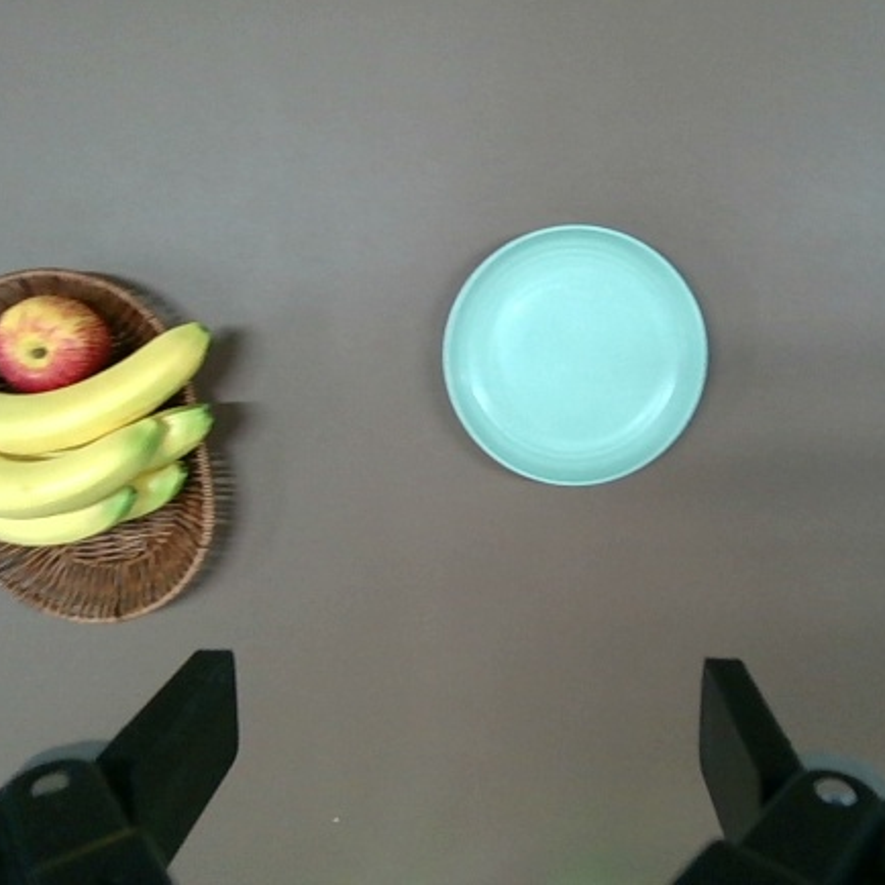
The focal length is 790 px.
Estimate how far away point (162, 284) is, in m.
0.618
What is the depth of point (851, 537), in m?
0.652
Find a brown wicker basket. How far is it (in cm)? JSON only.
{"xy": [121, 574], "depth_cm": 64.3}
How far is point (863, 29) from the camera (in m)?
0.590
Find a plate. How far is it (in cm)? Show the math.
Location: (576, 349)
Opposite edges: (443, 354), (706, 354)
Size in the image = 706 - 443 = 263 px
Actual size ~ 20.1 cm
Distance = focal length * actual size / size in the image = 790 * 20.1 / 263 = 60.4 cm
